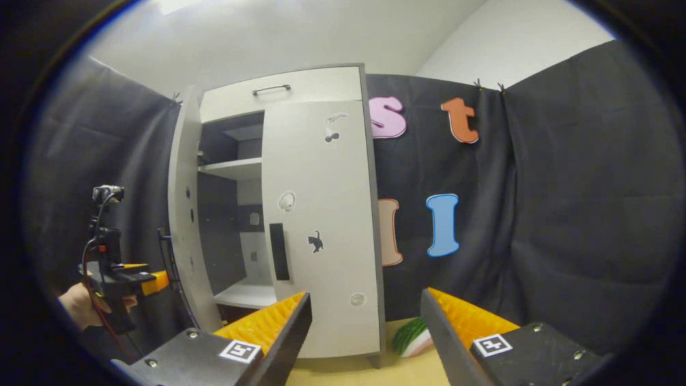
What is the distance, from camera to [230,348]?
0.200 ft

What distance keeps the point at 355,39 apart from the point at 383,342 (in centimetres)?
262.6

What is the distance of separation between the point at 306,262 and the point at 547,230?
3.353 ft

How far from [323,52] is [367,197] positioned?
2.31 m

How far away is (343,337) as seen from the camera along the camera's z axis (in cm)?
47.8

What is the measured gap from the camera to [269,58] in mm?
1913

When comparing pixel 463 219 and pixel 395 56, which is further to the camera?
pixel 395 56

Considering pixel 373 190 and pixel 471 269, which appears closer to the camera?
pixel 373 190

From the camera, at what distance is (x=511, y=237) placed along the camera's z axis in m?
0.86

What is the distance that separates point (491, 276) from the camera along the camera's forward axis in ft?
2.79

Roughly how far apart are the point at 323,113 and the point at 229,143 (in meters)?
0.43

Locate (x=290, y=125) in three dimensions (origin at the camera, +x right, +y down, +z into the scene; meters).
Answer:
(-0.139, -0.201, 0.537)

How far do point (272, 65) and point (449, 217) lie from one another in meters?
2.53

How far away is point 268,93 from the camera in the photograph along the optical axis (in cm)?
55.7

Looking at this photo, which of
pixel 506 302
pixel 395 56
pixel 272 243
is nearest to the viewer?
pixel 272 243

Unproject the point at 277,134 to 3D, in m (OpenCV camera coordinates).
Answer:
(-0.172, -0.174, 0.534)

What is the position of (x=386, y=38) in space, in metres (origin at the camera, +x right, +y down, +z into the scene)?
(0.395, -1.851, 1.717)

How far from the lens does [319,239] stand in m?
0.50

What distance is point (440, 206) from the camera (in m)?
0.88

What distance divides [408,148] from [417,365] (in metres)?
0.99

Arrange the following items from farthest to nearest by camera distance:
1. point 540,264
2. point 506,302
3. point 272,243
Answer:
1. point 506,302
2. point 540,264
3. point 272,243

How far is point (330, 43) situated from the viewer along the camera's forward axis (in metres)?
1.81

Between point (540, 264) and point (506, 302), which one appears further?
point (506, 302)
